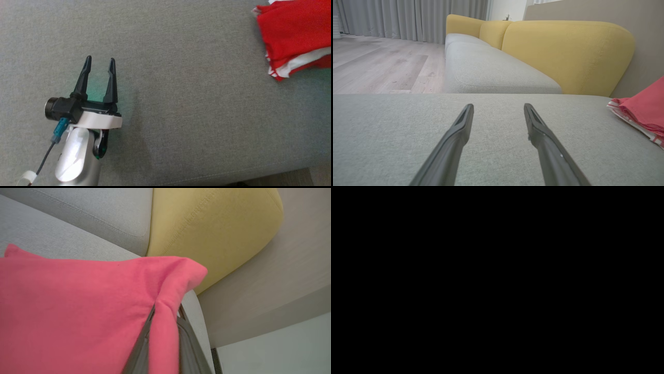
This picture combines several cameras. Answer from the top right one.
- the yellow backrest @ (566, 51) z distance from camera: 689 mm
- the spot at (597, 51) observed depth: 557 mm
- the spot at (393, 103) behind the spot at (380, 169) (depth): 109 mm
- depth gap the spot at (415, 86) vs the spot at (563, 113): 744 mm
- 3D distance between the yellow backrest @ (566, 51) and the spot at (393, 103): 778 mm
